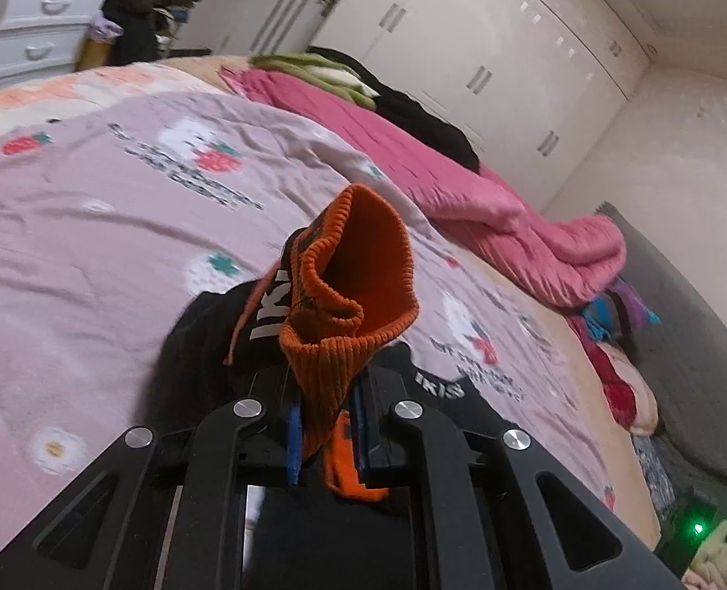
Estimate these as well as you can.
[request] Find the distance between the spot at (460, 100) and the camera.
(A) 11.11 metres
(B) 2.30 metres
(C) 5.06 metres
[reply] (B) 2.30 metres
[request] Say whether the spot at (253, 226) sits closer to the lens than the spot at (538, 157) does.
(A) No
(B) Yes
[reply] (B) Yes
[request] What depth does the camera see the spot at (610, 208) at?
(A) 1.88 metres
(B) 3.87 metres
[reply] (A) 1.88 metres
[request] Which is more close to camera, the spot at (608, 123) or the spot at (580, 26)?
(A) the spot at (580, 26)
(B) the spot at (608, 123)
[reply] (A) the spot at (580, 26)
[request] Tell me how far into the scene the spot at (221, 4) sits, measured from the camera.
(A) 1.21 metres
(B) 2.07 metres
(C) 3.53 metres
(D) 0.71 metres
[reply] (B) 2.07 metres
